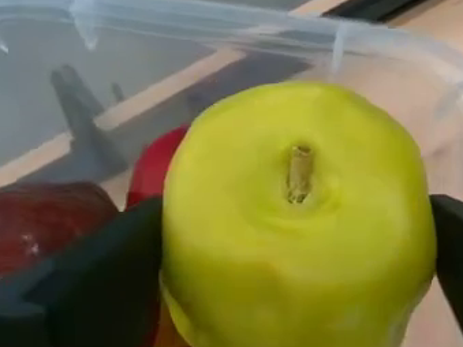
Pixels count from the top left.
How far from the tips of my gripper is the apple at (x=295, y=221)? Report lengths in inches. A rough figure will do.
The fingertips are 1in from the apple at (x=295, y=221).
